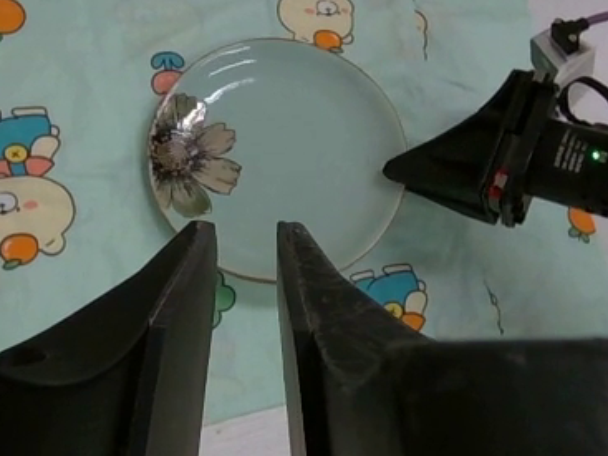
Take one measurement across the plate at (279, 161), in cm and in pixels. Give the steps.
Actual span ≈ 20.6 cm
Edges: (184, 70), (372, 246)
Apparent span = √((372 - 184)² + (246 - 70)²) = 258 px
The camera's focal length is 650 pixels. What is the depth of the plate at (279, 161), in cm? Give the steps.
Depth = focal length · actual span / apparent span = 650 · 20.6 / 258 = 51.9 cm
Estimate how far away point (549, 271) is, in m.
0.556
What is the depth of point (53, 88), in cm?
49.7
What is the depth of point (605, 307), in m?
0.559
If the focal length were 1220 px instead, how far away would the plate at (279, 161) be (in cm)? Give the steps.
Depth = focal length · actual span / apparent span = 1220 · 20.6 / 258 = 97.4 cm
